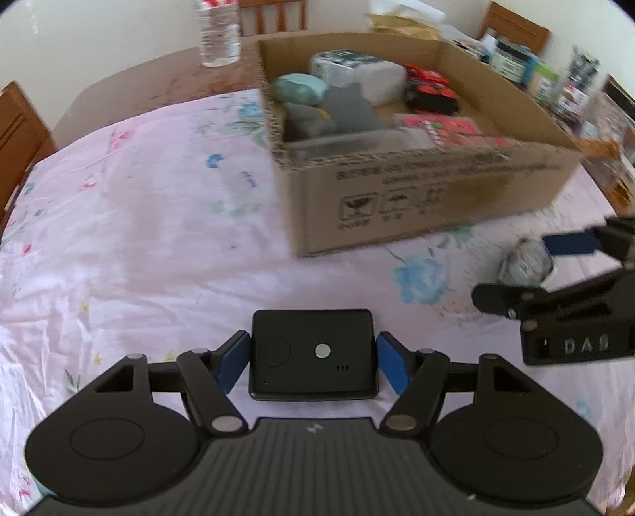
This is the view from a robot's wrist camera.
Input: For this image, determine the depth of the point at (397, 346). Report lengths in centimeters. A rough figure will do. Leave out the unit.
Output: 12
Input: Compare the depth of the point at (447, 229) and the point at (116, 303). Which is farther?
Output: point at (447, 229)
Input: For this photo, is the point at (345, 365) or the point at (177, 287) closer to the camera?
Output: point at (345, 365)
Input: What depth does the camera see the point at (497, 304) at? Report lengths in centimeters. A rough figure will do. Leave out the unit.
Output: 14
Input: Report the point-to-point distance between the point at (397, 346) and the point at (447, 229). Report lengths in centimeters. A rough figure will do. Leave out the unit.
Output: 12
